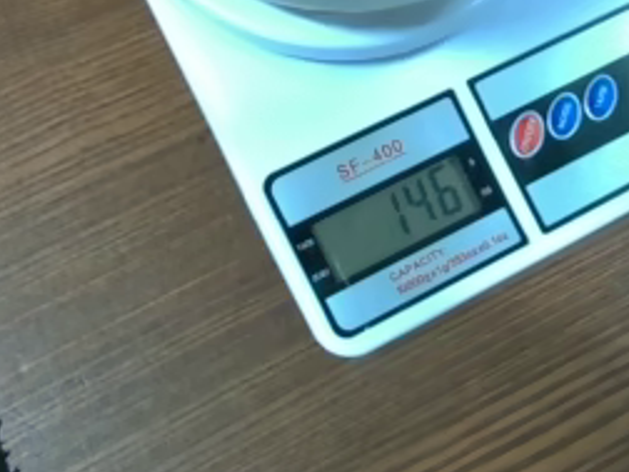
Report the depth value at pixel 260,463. It's 25.9 centimetres away.
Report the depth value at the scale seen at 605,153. It's 25.6 centimetres away.
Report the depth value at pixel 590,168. It's 25.6 centimetres away.
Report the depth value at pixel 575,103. It's 25.6 centimetres away.
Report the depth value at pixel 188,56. It's 25.7 centimetres away.
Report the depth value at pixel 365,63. It's 25.4 centimetres away.
